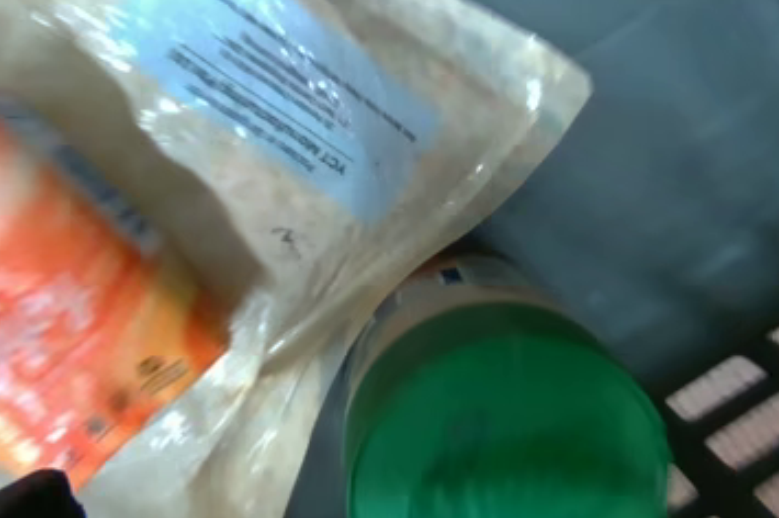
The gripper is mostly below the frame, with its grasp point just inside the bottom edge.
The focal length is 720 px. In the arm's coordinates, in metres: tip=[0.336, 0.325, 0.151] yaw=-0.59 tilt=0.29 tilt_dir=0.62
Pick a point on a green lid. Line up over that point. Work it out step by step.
Green lid: pixel (505, 446)
Going straight down, the gripper lands at: (396, 396)
Offset right in the picture ≈ 0.020 m
Offset up in the picture ≈ -0.008 m
Picture right, in the arm's axes = (cos(yaw), sin(yaw)) = (cos(-0.59), sin(-0.59)) = (0.831, -0.556)
Picture up, in the arm's axes = (-sin(yaw), cos(yaw)) = (0.556, 0.831)
Move = offset right × picture right + offset up × picture up = 0.020 × (0.831, -0.556) + (-0.008) × (0.556, 0.831) = (0.012, -0.018) m
Goal = tip + move = (0.336, 0.325) + (0.012, -0.018) = (0.348, 0.307) m
Distance to move = √(0.012² + (-0.018)²) = 0.022 m
Lined up to begin with (within 0.02 m)? 0.022 ≥ 0.02, so no
